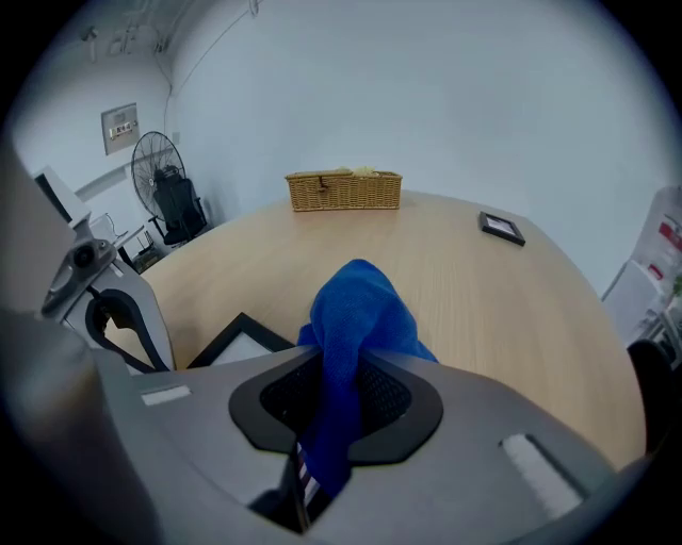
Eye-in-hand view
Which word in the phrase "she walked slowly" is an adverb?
Slowly
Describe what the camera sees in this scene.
A grey gripper is over a light wooden table, with a bunched-up blue cloth at its jaws. A wicker basket and black-framed items are also on the table. Behind it are pale walls, with a large fan and a dark chair off to the left.
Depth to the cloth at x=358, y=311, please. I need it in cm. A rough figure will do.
Around 10 cm.
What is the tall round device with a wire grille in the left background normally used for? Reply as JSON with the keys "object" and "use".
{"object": "fan", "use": "moving air to cool a room"}
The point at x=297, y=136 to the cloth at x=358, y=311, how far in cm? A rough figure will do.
Around 96 cm.
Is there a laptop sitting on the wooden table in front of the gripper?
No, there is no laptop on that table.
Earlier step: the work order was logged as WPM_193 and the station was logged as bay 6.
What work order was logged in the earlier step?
The work order was logged as WPM_193.
